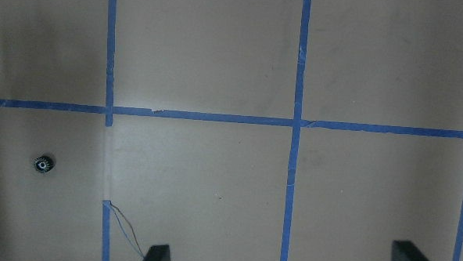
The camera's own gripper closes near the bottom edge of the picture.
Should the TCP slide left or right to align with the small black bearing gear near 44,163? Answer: left
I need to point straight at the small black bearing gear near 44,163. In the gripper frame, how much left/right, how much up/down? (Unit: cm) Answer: 28.7 to the left; 3.5 down
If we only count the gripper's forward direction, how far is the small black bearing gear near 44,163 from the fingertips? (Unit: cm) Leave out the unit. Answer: 31.5
